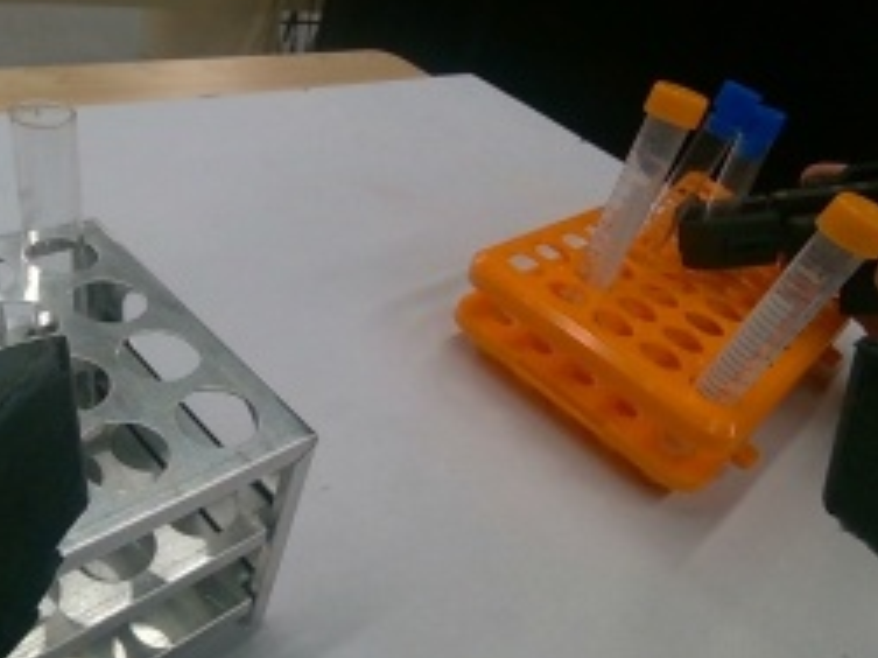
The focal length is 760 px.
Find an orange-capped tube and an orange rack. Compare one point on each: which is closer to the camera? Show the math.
Orange-capped tube: pixel (795, 288), depth ≈ 24.7 cm
Orange rack: pixel (610, 365), depth ≈ 28.4 cm
Depths: 24.7 < 28.4
Answer: orange-capped tube
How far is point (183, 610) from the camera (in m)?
0.194
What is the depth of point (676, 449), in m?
0.287
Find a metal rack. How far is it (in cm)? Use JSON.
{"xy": [159, 404], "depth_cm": 16.8}
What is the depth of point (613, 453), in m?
0.317
